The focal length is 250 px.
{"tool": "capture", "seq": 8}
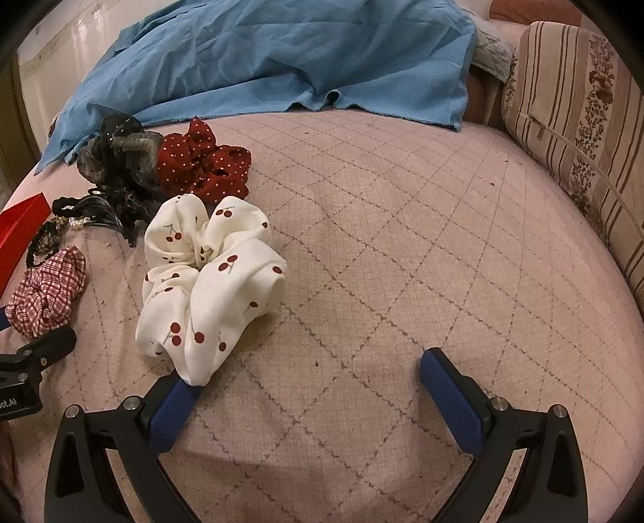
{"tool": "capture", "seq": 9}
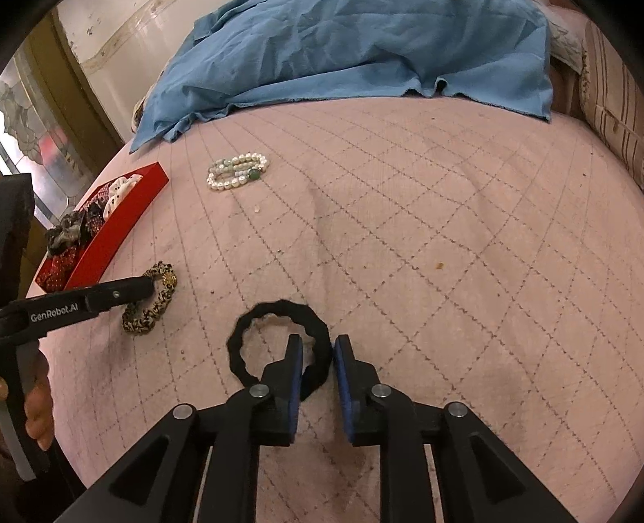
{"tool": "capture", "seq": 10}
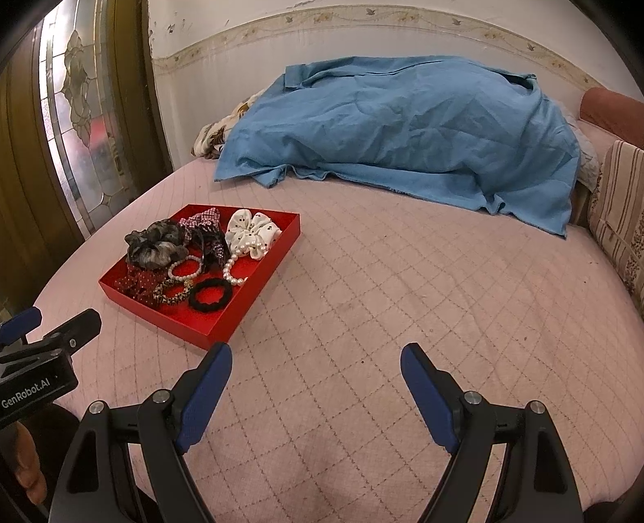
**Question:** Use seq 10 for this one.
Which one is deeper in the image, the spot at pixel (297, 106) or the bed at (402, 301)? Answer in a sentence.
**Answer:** My answer is the spot at pixel (297, 106).

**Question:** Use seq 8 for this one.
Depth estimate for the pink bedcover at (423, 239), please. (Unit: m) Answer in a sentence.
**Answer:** I'd estimate 0.157 meters.

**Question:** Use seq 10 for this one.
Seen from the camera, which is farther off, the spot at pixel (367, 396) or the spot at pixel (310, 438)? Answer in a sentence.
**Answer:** The farther one is the spot at pixel (367, 396).

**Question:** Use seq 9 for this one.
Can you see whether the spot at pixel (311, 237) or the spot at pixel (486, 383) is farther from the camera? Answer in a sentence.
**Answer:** The spot at pixel (311, 237) is more distant.

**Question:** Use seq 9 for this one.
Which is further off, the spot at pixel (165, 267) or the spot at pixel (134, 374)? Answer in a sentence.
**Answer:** That would be the spot at pixel (165, 267).

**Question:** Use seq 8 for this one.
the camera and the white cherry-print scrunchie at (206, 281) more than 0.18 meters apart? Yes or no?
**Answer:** No.

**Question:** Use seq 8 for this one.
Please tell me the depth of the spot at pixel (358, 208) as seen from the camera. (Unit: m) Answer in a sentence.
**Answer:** I'd say 0.175 meters.

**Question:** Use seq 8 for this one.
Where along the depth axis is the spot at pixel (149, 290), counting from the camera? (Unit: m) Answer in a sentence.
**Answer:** It's 0.102 meters away.

